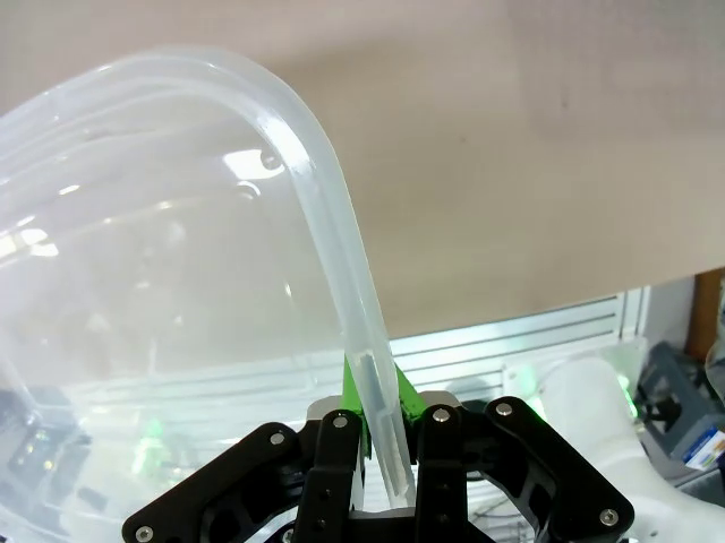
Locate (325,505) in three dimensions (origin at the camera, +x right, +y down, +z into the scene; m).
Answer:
(-0.009, 0.047, 0.076)

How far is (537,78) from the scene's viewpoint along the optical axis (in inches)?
10.32

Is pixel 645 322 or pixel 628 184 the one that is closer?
pixel 628 184

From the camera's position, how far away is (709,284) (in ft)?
4.092

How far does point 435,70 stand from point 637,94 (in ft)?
0.552

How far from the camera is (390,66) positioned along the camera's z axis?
0.267 metres

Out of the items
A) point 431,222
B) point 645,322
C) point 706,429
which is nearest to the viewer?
point 431,222

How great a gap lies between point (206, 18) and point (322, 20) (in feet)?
0.300

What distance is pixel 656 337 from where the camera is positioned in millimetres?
1399

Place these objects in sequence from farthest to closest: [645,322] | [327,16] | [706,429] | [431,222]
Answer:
[706,429], [645,322], [431,222], [327,16]

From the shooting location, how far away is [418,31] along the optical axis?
0.254 metres

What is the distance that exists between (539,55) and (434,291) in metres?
0.210

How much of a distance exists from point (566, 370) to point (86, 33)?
70.2cm

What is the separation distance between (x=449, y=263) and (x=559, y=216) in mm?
100

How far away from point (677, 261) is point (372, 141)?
312mm

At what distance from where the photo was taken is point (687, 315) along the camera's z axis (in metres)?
1.341

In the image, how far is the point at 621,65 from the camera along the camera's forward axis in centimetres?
24.8

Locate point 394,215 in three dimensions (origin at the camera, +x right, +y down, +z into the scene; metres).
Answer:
(0.021, -0.050, 0.318)

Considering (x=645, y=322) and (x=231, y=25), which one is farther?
(x=645, y=322)

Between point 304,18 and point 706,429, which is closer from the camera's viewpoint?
point 304,18

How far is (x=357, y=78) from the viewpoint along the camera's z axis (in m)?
0.272

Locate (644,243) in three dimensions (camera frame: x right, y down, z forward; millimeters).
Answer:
(251, -33, 315)

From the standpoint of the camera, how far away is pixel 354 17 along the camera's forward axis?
251mm
